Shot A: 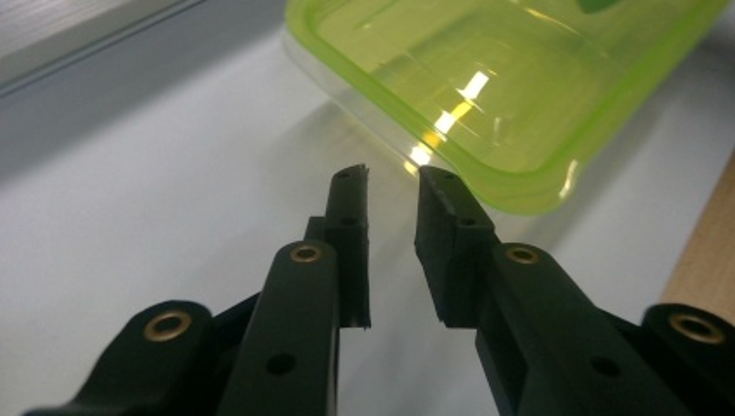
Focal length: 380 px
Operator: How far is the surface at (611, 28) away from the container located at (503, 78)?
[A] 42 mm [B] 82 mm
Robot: B
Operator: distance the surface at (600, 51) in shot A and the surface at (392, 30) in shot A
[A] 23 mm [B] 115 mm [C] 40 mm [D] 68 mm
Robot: B
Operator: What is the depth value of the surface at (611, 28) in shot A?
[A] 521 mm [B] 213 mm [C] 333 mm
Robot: B
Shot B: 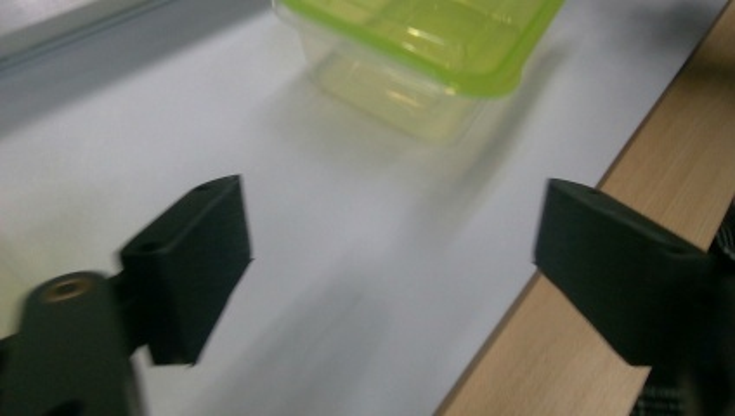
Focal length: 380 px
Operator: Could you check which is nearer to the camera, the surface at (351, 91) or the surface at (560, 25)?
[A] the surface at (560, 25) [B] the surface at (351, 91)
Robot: B
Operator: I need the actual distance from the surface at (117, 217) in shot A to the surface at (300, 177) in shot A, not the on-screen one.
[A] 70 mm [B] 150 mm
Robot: A
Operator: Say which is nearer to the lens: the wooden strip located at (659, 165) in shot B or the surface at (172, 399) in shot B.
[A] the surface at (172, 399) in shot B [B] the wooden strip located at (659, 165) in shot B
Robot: A
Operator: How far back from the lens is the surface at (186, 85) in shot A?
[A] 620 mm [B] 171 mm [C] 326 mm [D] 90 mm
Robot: B
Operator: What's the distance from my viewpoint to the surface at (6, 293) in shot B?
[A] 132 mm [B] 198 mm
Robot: A
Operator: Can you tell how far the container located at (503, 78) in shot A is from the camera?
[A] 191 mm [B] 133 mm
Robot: A
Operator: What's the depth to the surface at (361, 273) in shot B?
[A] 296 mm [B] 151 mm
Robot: B
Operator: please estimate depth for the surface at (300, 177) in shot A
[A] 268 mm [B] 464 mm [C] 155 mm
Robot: C
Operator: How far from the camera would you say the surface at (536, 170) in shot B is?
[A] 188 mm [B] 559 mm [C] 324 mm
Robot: A
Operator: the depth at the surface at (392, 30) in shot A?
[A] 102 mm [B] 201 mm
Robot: B
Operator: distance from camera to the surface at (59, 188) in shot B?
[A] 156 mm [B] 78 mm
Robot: A
